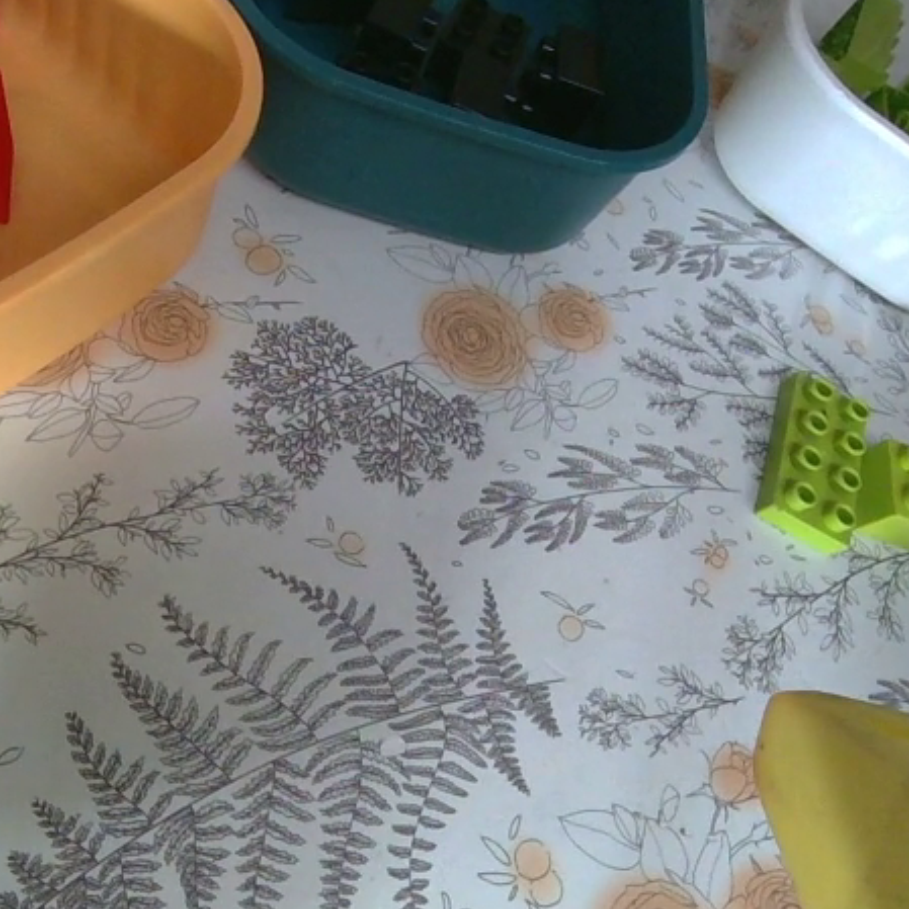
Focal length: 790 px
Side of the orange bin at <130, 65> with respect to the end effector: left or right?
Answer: Left.
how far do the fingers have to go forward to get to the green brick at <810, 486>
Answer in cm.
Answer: 17.0 centimeters.
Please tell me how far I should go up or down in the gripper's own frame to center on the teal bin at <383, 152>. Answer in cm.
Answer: 4.9 centimeters up.
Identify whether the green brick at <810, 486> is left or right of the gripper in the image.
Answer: Right.
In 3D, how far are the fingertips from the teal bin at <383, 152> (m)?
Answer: 0.198 meters.
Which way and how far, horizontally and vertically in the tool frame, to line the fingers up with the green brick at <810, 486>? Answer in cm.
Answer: 15.8 centimeters right, then 5.7 centimeters down.
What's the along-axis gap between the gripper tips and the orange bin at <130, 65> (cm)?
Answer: 21.5 centimeters.
